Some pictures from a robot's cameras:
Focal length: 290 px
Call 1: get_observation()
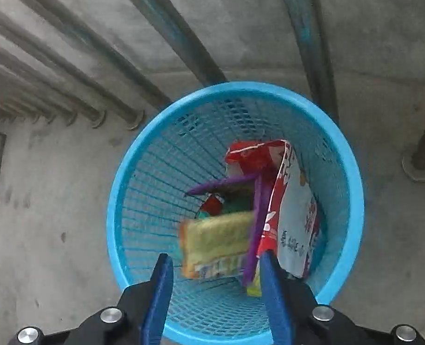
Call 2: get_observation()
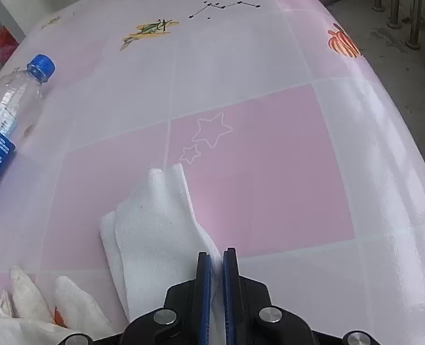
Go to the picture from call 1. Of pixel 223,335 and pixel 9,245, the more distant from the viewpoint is pixel 9,245.
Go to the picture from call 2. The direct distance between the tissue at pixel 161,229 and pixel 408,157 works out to 13 centimetres.
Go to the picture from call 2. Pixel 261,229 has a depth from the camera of 13 centimetres.
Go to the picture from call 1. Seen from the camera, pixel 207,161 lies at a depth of 37 centimetres.
